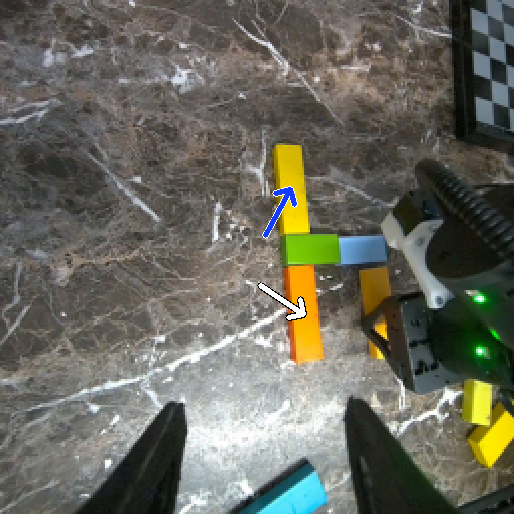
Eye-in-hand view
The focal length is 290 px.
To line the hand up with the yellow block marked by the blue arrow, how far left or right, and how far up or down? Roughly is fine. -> 30 mm to the right, 4 mm up
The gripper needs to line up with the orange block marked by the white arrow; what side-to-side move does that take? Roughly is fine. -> 42 mm to the right
